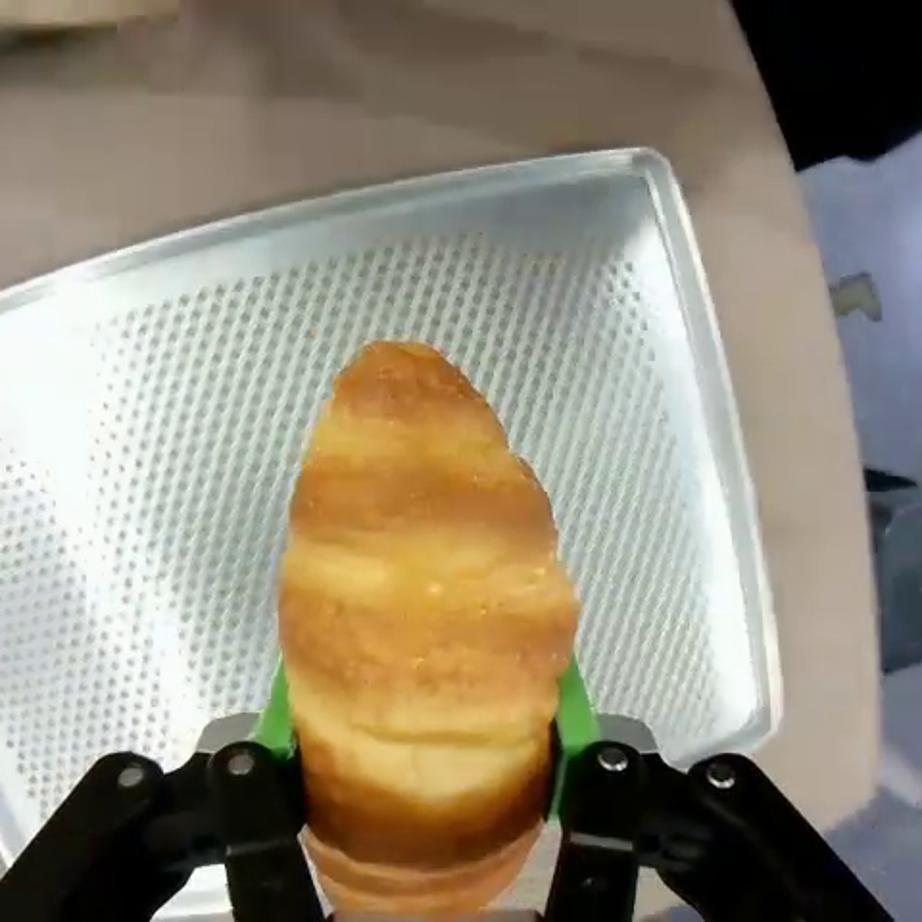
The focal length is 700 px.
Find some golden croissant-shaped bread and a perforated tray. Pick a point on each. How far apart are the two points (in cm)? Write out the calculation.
Golden croissant-shaped bread: pixel (431, 606), depth ≈ 10.2 cm
Perforated tray: pixel (81, 442), depth ≈ 27.6 cm
Difference in the image plane ≈ 15.4 cm
Depth difference = 27.6 - 10.2 = 17.4 cm
Straight-line distance = sqrt(difference in the image plane^2 + depth difference^2) = sqrt(15.4^2 + 17.4^2) = 23.2 cm
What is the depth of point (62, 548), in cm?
27.8
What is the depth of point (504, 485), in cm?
11.1
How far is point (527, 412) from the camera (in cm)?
29.8
